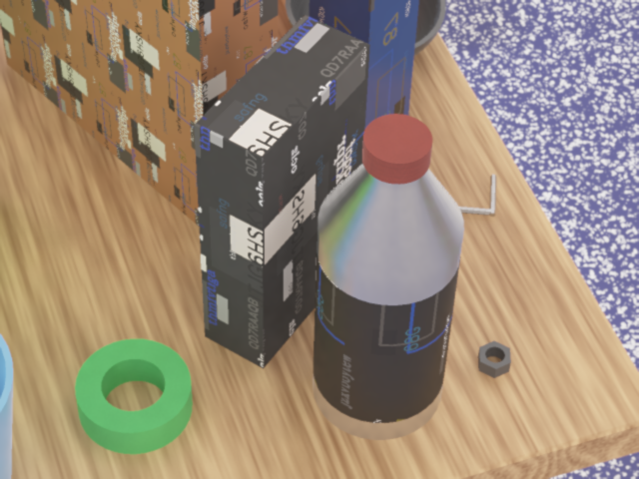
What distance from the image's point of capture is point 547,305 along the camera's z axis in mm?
884

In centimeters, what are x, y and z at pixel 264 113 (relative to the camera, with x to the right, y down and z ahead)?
(-2.5, -5.8, 74.9)

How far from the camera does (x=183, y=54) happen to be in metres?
0.82

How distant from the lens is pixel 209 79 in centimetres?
82.5

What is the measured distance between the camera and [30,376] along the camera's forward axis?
2.774 ft

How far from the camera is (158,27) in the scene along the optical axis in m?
0.82

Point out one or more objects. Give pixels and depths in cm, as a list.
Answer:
- nut [496, 352]: 85.8 cm

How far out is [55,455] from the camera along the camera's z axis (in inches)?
32.07

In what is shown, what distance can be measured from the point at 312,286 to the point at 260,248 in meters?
0.09

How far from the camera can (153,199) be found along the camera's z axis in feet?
3.04

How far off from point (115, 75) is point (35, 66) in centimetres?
9.4

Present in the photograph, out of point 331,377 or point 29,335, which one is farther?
point 29,335

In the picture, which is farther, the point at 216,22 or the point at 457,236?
the point at 216,22

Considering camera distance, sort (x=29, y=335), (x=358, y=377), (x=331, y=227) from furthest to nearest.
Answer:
(x=29, y=335)
(x=358, y=377)
(x=331, y=227)

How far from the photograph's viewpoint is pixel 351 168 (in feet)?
2.73

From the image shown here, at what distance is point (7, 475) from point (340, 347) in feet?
0.55

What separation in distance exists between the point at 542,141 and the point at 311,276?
4.733 feet

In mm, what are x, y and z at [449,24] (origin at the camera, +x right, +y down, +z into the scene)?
(191, -315, 2404)
